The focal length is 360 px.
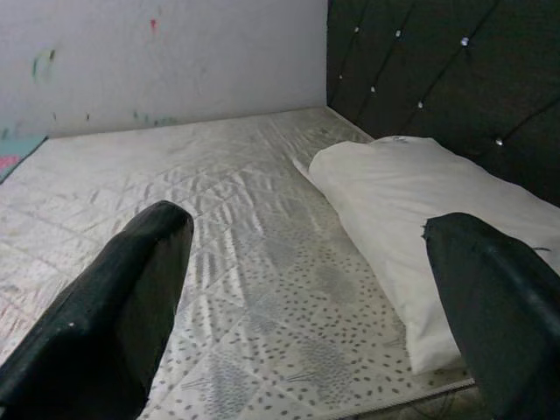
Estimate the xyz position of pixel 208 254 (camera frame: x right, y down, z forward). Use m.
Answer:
(-0.151, 0.104, 0.756)

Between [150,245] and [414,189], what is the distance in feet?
2.108

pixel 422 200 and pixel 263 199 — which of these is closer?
pixel 422 200

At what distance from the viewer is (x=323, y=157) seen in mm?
937

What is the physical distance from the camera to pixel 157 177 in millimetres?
1090

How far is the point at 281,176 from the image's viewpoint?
3.481ft

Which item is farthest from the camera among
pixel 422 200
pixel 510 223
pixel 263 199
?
pixel 263 199

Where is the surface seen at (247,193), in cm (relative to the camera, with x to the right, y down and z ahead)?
(-9.0, -3.1, 97.8)

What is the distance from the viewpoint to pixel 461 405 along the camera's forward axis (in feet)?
1.595

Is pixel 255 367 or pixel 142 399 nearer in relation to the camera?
pixel 142 399

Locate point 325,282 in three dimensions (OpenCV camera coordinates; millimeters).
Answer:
(86, 145, 671)

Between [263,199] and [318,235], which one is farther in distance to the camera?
[263,199]

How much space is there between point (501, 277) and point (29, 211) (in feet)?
3.718

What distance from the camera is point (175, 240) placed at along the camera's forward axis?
0.284 ft

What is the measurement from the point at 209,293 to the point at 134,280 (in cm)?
61.6

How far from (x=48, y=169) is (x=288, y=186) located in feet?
2.682

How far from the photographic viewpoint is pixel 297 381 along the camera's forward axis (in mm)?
498

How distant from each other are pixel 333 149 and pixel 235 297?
47.6cm

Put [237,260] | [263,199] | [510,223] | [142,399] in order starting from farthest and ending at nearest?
[263,199] → [237,260] → [510,223] → [142,399]

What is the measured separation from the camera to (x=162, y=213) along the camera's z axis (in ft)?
0.291

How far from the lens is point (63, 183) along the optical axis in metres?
1.087

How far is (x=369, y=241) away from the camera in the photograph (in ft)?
2.140
